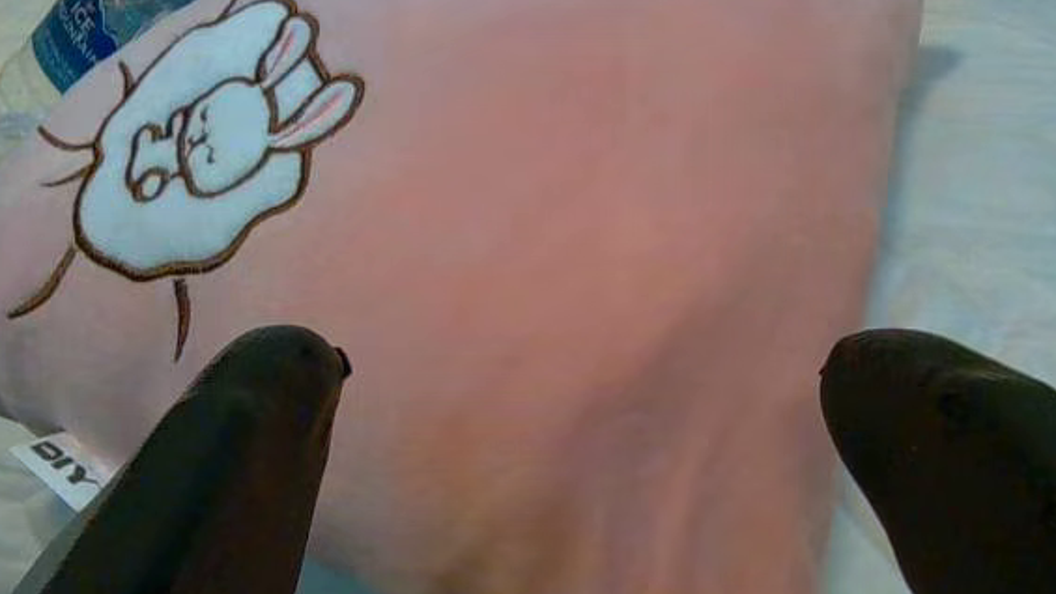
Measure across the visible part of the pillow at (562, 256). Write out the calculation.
Physical size ~ 21.8 cm
Opposite edges: (13, 155), (860, 311)
Size in the image = sqrt((860 - 13)**2 + (311 - 155)**2) = 861 px
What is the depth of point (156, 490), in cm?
6.4
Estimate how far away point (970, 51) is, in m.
0.407
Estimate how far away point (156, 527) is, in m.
0.060
